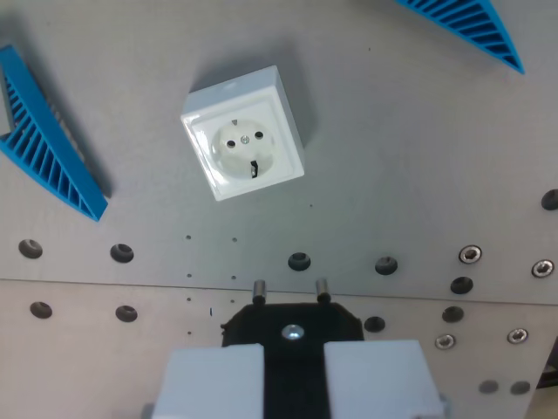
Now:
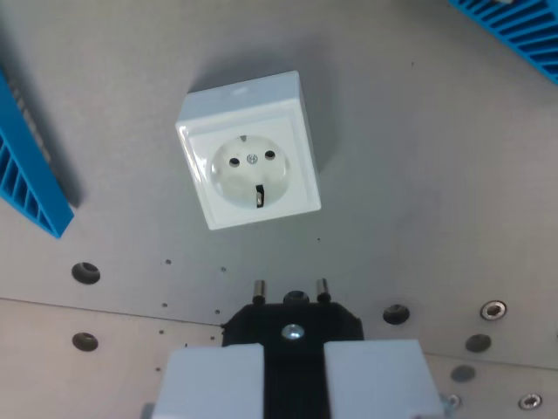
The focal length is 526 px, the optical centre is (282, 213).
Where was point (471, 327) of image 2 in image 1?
[452, 271]
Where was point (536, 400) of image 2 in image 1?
[523, 334]
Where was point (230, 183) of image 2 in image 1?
[229, 161]
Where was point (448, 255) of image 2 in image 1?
[423, 209]
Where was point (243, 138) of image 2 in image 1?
[234, 122]
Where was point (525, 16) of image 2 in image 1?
[449, 0]
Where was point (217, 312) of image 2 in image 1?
[234, 277]
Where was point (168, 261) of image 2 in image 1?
[188, 236]
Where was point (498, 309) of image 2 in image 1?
[474, 253]
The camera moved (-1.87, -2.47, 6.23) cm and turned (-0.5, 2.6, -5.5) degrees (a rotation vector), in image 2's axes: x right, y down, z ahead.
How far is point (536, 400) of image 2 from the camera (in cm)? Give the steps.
Match in image 1: (523, 334)
Lens distortion: small
Without the rotation = (523, 334) rotated by (0.5, -2.6, 5.5) degrees = (482, 348)
Shift in x = 482 - 536 = -54 px
Pixels from centre = 482 - 282 = 200 px
Depth = (focal length * move right - pixels from centre * move ahead) / shift = (526 * (-1.87) - 200 * 6.23) / (-54) = (-983.62 - 1246) / (-54) = -2229.62 / (-54) = 41.3 cm
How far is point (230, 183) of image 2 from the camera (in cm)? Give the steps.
Match in image 1: (229, 161)
Lens distortion: small
Without the rotation = (229, 161) rotated by (0.5, -2.6, 5.5) degrees = (210, 150)
Shift in y = 150 - 183 = -33 px
Pixels from centre = 150 - 213 = -63 px
Depth = (focal length * move down - pixels from centre * move ahead) / shift = (526 * (-2.47) - (-63) * 6.23) / (-33) = (-1299.22 - (-392.49)) / (-33) = -906.73 / (-33) = 27.5 cm
